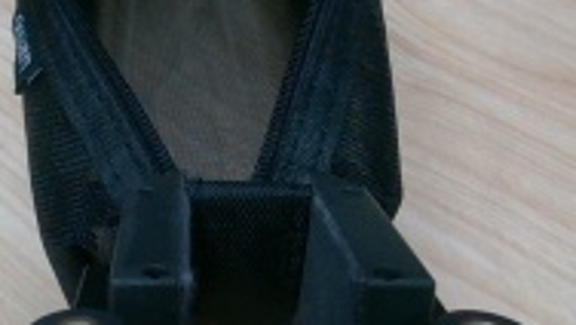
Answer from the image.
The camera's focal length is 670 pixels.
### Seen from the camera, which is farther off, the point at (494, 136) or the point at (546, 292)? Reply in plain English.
Of the pair the point at (494, 136) and the point at (546, 292), the one farther out is the point at (494, 136).

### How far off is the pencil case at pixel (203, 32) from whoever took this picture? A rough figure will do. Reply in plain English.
Measured from the camera, the pencil case at pixel (203, 32) is 0.25 m away.

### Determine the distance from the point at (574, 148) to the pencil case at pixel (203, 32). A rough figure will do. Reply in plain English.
The distance of the point at (574, 148) from the pencil case at pixel (203, 32) is about 0.13 m.

